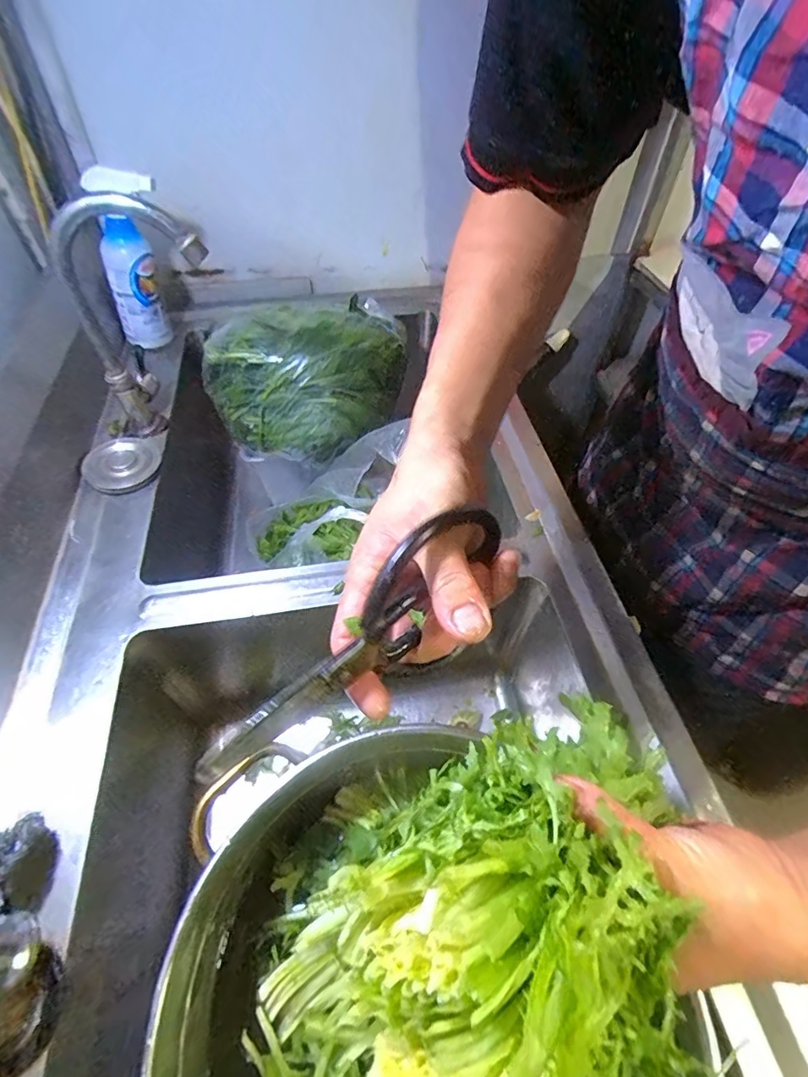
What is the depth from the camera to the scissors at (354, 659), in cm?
28.8
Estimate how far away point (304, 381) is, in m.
0.694
